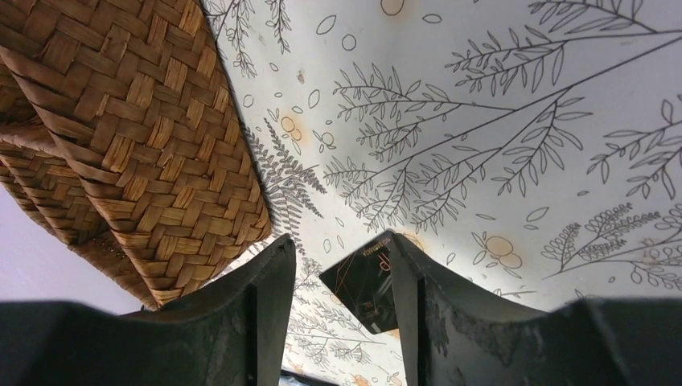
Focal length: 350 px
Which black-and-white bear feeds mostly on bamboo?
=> The giant panda
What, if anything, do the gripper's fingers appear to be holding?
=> The gripper doesn't appear to be holding anything, though a flat dark object lies between and beyond its fingers.
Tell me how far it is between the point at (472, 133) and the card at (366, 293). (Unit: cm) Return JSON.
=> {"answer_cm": 12.6}
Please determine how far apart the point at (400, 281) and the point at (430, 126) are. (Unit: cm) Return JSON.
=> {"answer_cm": 5.7}
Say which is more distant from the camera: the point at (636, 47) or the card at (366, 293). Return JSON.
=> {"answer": "card at (366, 293)"}
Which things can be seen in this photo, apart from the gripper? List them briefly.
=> Woven basket, dark card-like object, leaf-patterned cloth
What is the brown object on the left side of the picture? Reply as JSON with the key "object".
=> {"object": "woven basket"}
